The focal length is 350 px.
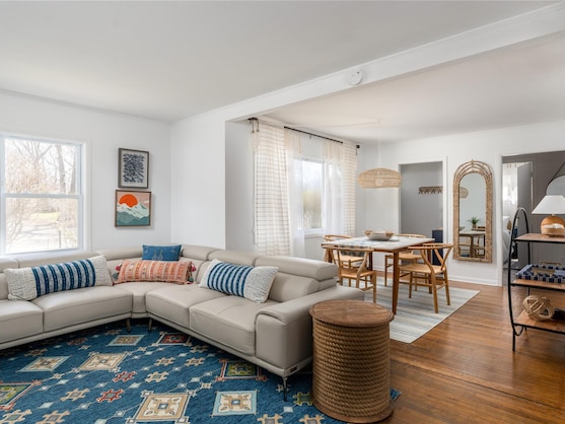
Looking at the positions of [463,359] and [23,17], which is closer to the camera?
[23,17]

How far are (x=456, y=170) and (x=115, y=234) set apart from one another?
211 inches

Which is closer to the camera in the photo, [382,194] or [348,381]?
[348,381]

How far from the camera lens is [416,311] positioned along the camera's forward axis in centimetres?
416

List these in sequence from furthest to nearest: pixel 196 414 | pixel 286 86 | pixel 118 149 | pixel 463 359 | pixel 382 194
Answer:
1. pixel 382 194
2. pixel 118 149
3. pixel 286 86
4. pixel 463 359
5. pixel 196 414

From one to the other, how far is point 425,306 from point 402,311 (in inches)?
16.7

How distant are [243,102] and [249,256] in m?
1.80

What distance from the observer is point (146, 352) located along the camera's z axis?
294 centimetres

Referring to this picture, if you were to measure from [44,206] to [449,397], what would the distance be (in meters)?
4.34

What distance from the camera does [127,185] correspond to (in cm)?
455

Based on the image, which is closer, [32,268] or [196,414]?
[196,414]

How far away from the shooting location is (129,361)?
9.05 ft

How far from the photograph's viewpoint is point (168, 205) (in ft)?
16.5

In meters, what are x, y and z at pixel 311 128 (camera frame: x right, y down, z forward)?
(0.45, -1.30, 5.49)

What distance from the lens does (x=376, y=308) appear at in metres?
2.38

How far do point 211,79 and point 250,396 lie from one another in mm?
2744

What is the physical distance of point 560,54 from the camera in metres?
2.87

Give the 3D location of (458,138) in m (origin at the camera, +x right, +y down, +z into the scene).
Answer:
(2.92, -1.22, 5.97)

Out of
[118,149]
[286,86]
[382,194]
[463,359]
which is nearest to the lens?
[463,359]

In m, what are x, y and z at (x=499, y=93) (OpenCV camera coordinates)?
(2.30, -1.26, 3.84)

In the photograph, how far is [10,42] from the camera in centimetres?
253

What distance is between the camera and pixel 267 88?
3674 mm

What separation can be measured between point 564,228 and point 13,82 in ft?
16.8
